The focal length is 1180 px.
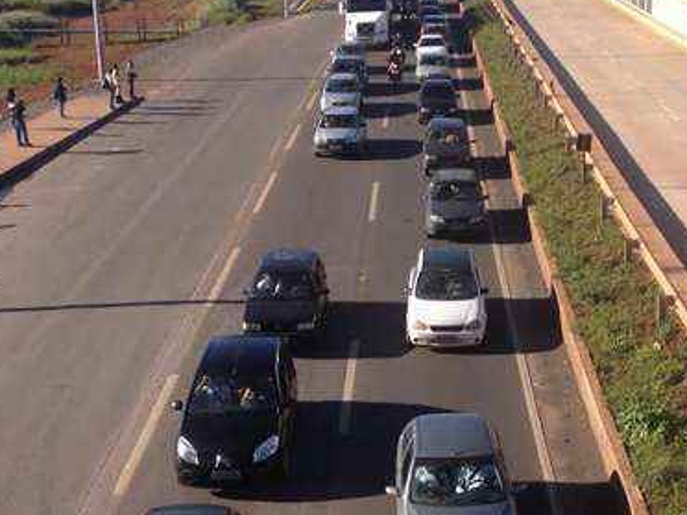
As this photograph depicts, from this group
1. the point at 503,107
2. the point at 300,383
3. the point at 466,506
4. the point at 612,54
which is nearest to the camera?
the point at 466,506

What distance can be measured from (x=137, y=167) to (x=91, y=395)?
17.1m

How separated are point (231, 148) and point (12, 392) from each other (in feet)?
62.2

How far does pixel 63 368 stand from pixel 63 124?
73.8 ft

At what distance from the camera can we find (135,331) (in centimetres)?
2039

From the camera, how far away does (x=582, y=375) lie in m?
16.9

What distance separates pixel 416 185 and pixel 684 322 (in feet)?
47.0

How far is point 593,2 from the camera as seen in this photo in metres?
72.1

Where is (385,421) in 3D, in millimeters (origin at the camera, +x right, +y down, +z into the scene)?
(588, 2318, 16526)

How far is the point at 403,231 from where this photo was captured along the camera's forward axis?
2646cm

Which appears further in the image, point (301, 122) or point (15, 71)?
point (15, 71)

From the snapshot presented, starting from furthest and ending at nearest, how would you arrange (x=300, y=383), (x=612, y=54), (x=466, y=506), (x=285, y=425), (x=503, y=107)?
(x=612, y=54) → (x=503, y=107) → (x=300, y=383) → (x=285, y=425) → (x=466, y=506)

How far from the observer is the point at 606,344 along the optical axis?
17512mm

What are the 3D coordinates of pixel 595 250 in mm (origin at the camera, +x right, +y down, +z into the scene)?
(4823, -144, 22236)

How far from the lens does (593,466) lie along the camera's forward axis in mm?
14892

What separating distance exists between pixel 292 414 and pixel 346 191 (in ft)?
49.3

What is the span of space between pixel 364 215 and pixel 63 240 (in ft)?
22.5

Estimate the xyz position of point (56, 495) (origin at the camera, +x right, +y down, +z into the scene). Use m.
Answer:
(-3.52, 2.93, 14.69)

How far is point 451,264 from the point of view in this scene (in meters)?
19.6

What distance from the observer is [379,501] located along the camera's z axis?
14.3m

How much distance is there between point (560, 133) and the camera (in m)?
32.8

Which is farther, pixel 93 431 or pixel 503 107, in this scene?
pixel 503 107
